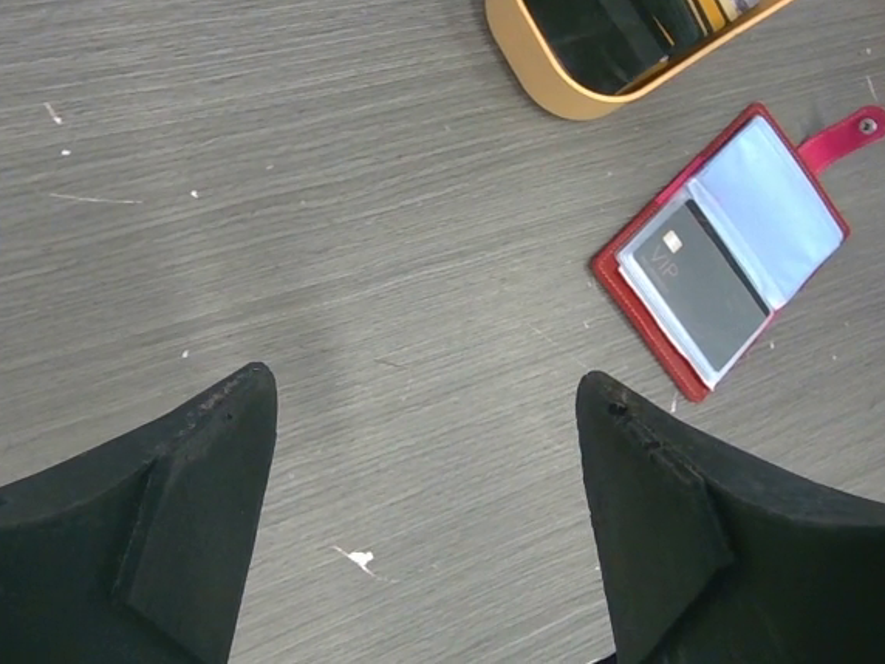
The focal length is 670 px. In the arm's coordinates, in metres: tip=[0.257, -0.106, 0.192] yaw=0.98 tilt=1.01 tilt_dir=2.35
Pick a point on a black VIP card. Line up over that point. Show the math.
Black VIP card: pixel (683, 257)
Going straight down, the gripper lands at: (315, 370)
Gap right in the picture ≈ 0.199 m
Gap up in the picture ≈ 0.062 m
Picture right, in the arm's axes = (cos(yaw), sin(yaw)) = (cos(0.98), sin(0.98)) = (0.557, 0.830)
Picture up, in the arm's axes = (-sin(yaw), cos(yaw)) = (-0.830, 0.557)
Move = gap right · picture right + gap up · picture up = 0.199 · (0.557, 0.830) + 0.062 · (-0.830, 0.557) = (0.059, 0.200) m
New position = tip + move = (0.257, -0.106) + (0.059, 0.200) = (0.316, 0.094) m
Distance to move = √(0.059² + 0.200²) = 0.209 m
Lined up before the move (within 0.02 m)? 0.209 ≥ 0.02, so no
